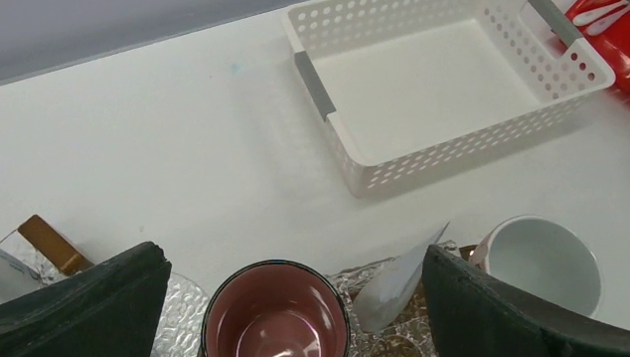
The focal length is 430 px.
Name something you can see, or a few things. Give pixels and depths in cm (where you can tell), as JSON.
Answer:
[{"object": "glass dish", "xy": [186, 318]}, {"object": "white mug", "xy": [539, 263], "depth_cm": 32.6}, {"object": "tapered tube", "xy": [396, 281], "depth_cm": 23.6}, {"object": "maroon mug", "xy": [276, 341], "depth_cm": 34.2}]

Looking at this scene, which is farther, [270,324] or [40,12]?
[40,12]

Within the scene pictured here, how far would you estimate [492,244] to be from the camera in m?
0.30

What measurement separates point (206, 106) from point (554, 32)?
396 millimetres

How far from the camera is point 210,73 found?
521 millimetres

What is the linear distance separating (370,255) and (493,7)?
0.36m

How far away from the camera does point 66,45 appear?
0.52 metres

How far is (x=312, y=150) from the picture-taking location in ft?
1.56

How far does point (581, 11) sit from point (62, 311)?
63.3 centimetres

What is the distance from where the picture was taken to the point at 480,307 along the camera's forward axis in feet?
0.32

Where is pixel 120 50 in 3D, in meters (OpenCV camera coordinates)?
(-0.246, -0.162, 0.548)

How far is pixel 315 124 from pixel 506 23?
10.82 inches

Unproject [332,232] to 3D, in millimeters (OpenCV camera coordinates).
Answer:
(17, 54, 430)

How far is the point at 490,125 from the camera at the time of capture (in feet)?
1.32

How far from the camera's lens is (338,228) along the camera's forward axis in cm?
43.3

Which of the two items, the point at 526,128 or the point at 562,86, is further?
the point at 562,86

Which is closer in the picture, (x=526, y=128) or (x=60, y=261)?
(x=60, y=261)

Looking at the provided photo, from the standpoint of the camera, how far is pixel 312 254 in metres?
0.42
